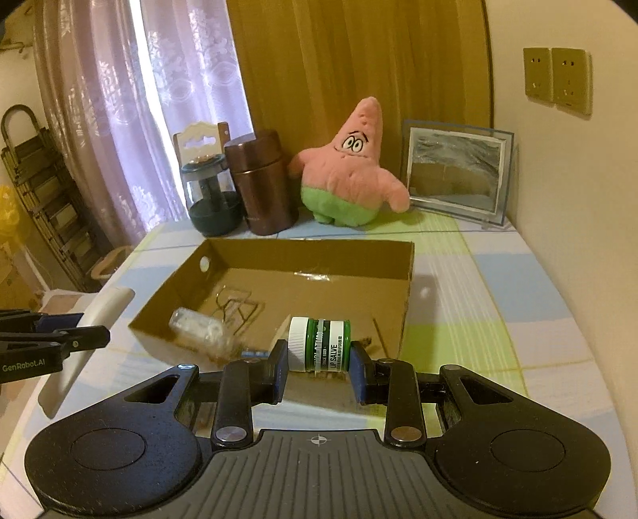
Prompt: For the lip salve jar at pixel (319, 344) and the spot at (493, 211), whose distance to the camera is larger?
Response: spot at (493, 211)

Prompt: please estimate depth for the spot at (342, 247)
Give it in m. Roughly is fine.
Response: 0.41

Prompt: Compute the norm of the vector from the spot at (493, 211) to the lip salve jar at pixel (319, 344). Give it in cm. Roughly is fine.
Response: 48

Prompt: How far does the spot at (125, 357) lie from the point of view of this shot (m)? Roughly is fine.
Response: 0.37

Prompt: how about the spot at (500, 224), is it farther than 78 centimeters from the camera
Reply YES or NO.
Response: NO

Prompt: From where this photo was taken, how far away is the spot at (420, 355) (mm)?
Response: 311

